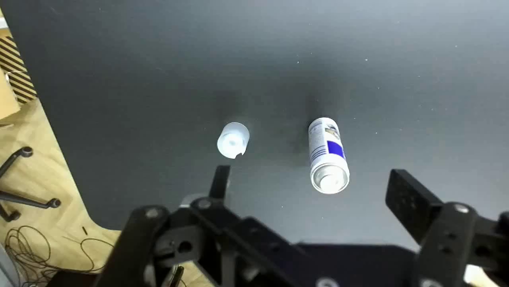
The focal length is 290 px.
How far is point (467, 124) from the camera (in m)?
0.561
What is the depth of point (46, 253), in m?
2.201
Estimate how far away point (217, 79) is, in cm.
57.9
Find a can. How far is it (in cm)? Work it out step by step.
Location: (329, 172)
Endpoints: (309, 156), (344, 154)
Span in the image = sqrt((344 - 309)**2 + (156 - 154)**2) = 35 px
Real span ~ 5.8 cm
Depth = focal length * real span / span in the image = 290 * 5.8 / 35 = 48.1 cm
